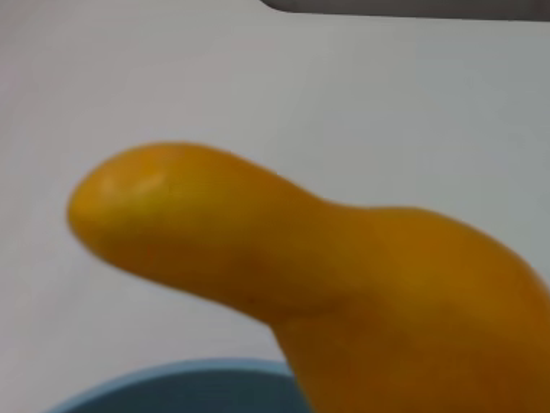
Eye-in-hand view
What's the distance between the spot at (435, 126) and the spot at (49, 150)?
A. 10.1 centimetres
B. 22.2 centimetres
B.
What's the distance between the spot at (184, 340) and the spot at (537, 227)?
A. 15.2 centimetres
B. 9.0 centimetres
A.
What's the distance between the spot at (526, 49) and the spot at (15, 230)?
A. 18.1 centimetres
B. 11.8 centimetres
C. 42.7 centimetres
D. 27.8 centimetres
D.
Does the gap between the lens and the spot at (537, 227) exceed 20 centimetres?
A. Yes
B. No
A.
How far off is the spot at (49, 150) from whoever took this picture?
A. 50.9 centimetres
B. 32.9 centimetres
A.
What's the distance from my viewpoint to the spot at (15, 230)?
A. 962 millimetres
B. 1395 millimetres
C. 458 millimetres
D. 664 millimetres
C.
